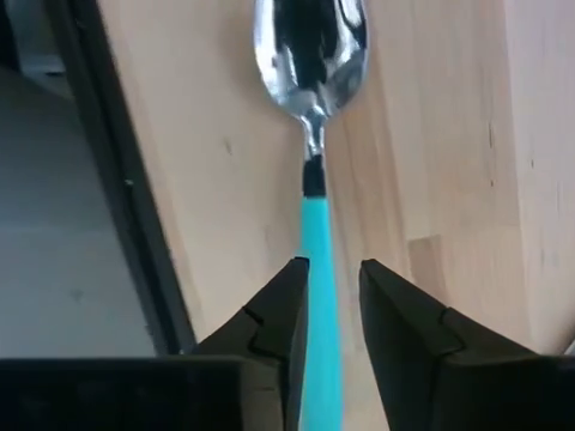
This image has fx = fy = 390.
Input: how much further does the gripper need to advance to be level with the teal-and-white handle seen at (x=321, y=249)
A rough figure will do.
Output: Approx. 5 centimeters.
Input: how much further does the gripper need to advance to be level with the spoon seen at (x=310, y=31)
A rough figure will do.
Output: Approx. 5 centimeters.
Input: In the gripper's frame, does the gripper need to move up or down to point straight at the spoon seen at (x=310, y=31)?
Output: Up.
